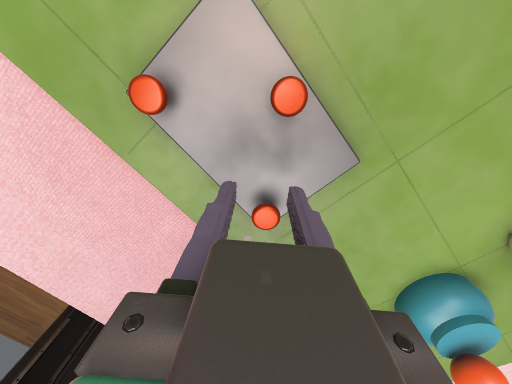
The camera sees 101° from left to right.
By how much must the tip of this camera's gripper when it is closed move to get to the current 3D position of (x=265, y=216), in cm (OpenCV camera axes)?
(0.4, 2.2, 2.9)

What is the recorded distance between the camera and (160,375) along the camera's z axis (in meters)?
0.043

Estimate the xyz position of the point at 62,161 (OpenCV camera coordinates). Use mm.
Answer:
(-204, -32, 223)

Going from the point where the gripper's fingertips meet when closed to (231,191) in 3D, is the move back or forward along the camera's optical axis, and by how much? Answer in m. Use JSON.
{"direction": "back", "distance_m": 0.021}

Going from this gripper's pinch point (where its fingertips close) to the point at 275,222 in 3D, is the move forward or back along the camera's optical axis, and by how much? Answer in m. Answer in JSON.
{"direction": "forward", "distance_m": 0.032}

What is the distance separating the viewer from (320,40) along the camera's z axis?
0.169 m

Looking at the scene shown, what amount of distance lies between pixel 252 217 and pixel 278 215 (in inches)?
0.97

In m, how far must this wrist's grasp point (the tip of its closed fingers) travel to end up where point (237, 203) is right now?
0.055

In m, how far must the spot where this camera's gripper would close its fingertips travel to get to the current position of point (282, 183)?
0.045

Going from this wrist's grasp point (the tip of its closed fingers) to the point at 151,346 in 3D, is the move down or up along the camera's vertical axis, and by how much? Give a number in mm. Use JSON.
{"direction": "down", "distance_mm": 34}

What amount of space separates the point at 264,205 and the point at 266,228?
0.079 ft

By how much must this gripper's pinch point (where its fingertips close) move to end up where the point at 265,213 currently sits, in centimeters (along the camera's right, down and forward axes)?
(0.4, 1.9, 2.8)

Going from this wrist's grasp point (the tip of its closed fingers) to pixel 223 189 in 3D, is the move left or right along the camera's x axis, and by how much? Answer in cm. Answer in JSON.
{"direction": "left", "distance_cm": 2.8}

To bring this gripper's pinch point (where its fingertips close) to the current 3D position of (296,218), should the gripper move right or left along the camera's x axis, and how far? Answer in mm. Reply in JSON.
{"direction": "right", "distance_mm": 20}

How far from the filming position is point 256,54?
16.2 centimetres

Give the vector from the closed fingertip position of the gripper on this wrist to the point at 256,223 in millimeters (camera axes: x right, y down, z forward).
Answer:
(-4, 29, 32)

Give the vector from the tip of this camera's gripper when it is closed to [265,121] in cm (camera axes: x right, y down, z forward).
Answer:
(0.3, -6.2, 1.4)

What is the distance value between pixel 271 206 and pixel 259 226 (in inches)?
0.92

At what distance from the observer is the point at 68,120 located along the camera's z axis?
0.205 m

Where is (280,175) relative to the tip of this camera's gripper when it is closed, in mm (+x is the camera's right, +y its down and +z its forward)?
(19, -17, 35)
